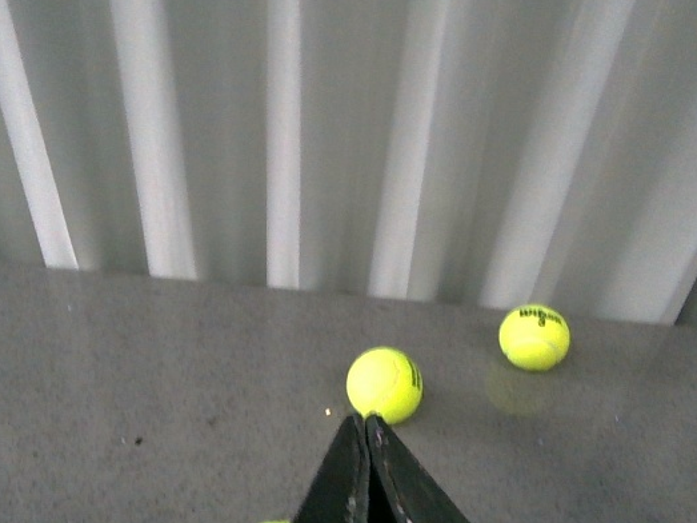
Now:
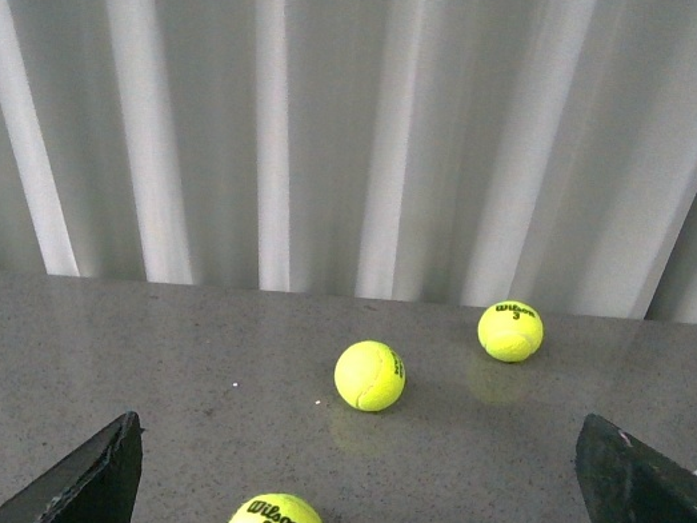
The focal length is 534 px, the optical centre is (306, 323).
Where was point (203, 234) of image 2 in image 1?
[208, 227]
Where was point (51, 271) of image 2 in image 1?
[49, 263]
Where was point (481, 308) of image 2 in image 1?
[503, 311]
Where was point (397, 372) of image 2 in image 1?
[415, 384]
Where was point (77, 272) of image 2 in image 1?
[76, 265]
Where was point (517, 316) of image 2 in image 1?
[543, 323]
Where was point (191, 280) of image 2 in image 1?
[195, 275]
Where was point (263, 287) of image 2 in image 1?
[271, 283]
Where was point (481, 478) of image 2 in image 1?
[504, 501]
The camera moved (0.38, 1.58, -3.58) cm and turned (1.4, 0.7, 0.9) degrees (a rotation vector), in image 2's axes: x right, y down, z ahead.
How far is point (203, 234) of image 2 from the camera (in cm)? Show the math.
Same point in image 1: (208, 227)
Lens distortion: small
Corrected for the turn = (208, 227) rotated by (-1.4, -0.7, -0.9) degrees = (200, 242)
Disparity in y = 242 - 234 = 8 px, too small to triangulate
Depth: about 70.4 cm
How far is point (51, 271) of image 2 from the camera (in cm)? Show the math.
Same point in image 1: (49, 263)
Lens distortion: small
Corrected for the turn = (49, 263) rotated by (-1.4, -0.7, -0.9) degrees = (41, 280)
Disparity in x = 41 - 51 = -10 px
Pixels from centre = 41 - 306 = -265 px
Depth = (focal length * move right - pixels from centre * move ahead) / disparity = (534 * 0.38 - (-265) * (-3.58)) / (-10) = (202.92 - 948.7) / (-10) = -745.78 / (-10) = 74.6 cm
